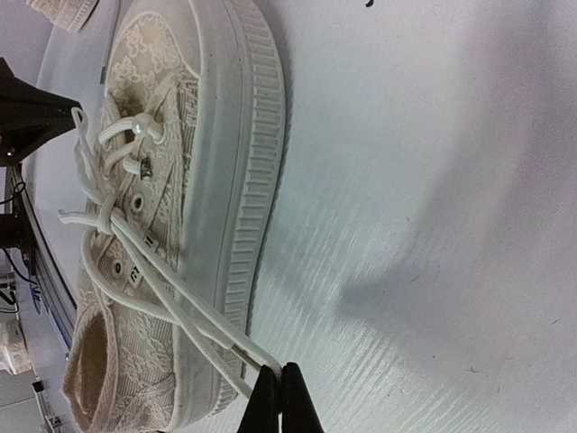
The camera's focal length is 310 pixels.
- camera proximity pixel (352, 69) vs pixel (101, 40): Pixel (352, 69)
- pixel (189, 127) range from camera: 11 centimetres
- estimated depth of pixel (111, 392): 11 centimetres
